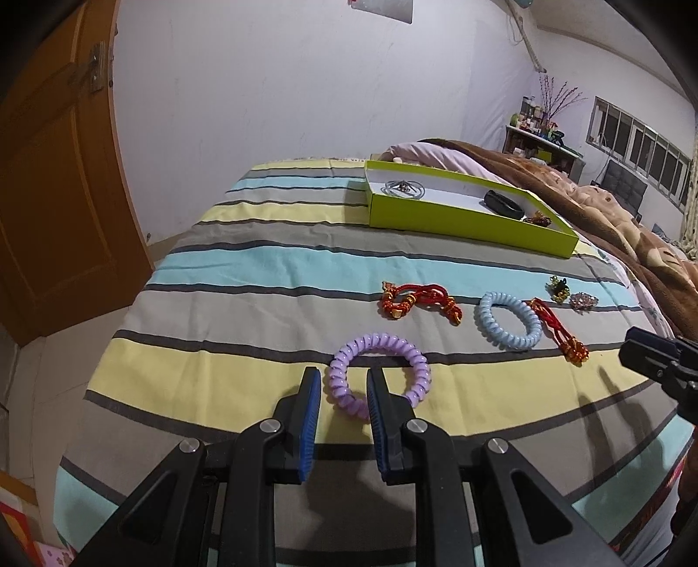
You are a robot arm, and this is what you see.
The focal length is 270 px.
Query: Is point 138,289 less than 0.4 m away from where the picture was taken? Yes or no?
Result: no
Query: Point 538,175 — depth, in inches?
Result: Point 538,175 is at a depth of 30.5 in.
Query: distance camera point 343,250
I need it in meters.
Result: Point 343,250 sits 0.221 m from the camera.
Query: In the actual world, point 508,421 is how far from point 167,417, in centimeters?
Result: As the crow flies, point 508,421 to point 167,417 is 18.3 cm.
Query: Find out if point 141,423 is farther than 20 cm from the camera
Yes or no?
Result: no
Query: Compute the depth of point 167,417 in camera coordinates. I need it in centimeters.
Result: From where the picture was taken, point 167,417 is about 10.7 cm away.
